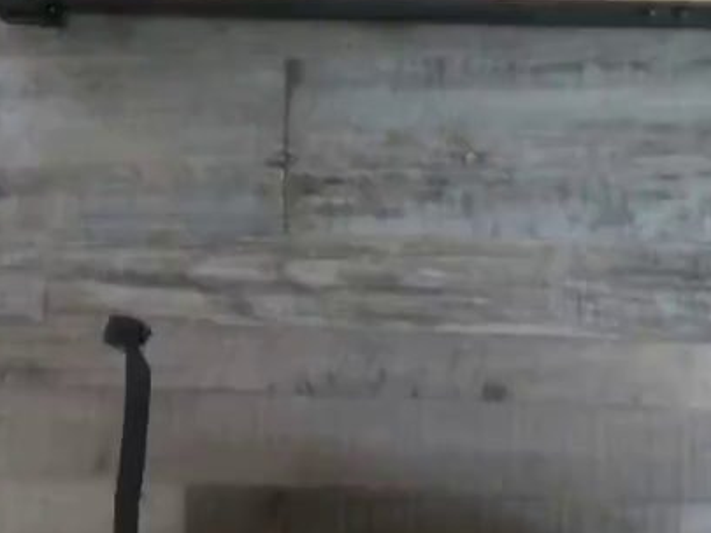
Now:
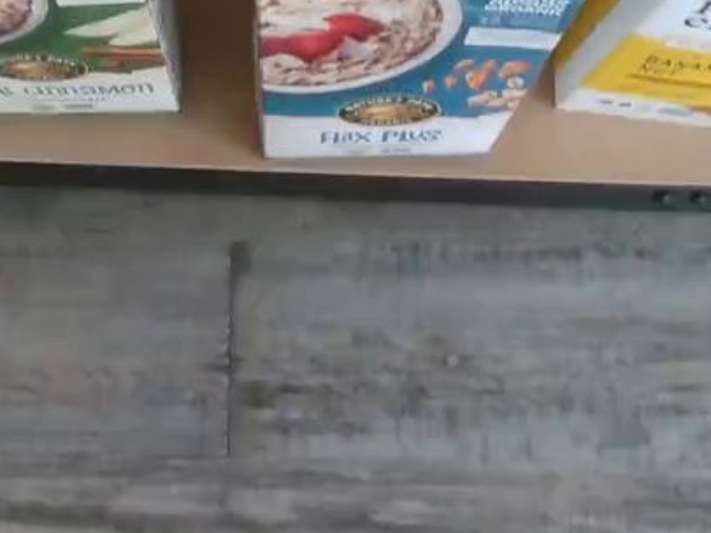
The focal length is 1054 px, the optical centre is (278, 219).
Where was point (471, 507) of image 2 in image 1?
[483, 274]
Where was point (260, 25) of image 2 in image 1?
out of view
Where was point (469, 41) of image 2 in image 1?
out of view
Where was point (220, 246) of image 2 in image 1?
[278, 63]
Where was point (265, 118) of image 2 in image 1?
out of view
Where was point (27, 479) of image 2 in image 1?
[124, 251]
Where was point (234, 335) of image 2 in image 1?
[289, 137]
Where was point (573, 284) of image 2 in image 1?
[575, 93]
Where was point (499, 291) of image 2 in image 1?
[512, 99]
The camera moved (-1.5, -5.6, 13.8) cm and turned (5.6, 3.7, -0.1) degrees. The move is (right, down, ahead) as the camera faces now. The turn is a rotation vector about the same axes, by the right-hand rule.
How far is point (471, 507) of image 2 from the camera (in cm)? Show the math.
In image 1: (483, 274)
Lens distortion: small
With the camera's turn undone = (483, 274) rotated by (-5.6, -3.7, 0.1) degrees = (415, 377)
Parallax in y = 377 - 507 = -130 px
Pixels from centre = 377 - 219 = 158 px
Depth = (focal length × move down - pixels from centre × move ahead) / parallax = (1054 × (-5.6) - 158 × 13.8) / (-130) = (-5902.4 - 2180.4) / (-130) = -8082.8 / (-130) = 62.2 cm
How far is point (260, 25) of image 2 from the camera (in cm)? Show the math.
In image 1: out of view, so can't triangulate
Depth by eye ≈ 41.6 cm
